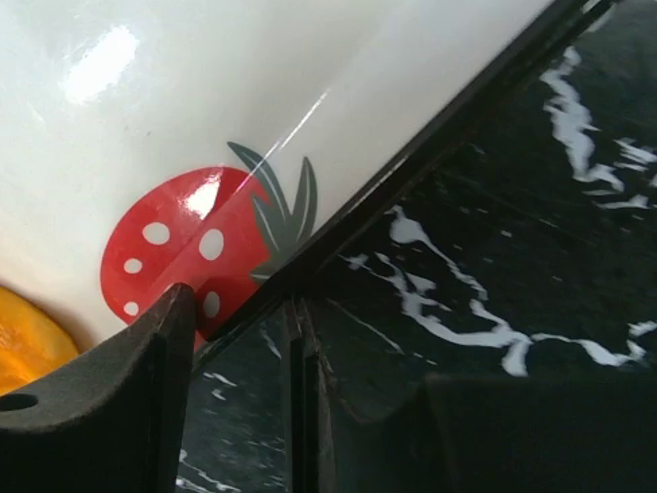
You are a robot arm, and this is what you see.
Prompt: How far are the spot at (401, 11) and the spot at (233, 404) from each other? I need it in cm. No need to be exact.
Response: 13 cm

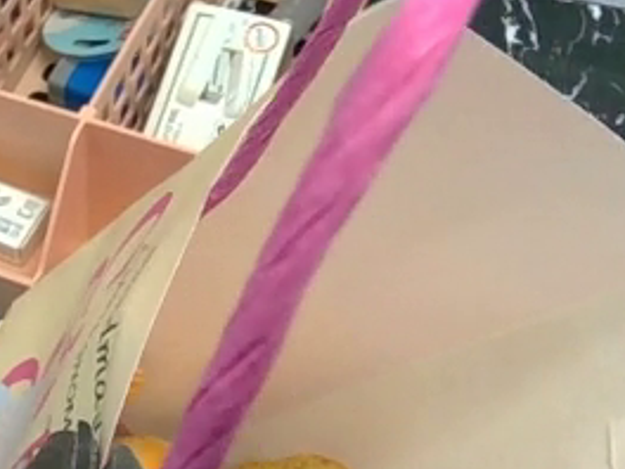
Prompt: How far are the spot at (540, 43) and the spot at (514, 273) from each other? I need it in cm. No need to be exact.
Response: 39 cm

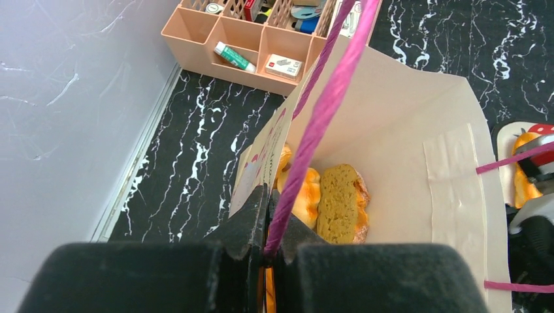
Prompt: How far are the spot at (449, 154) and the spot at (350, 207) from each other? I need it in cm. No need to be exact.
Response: 10 cm

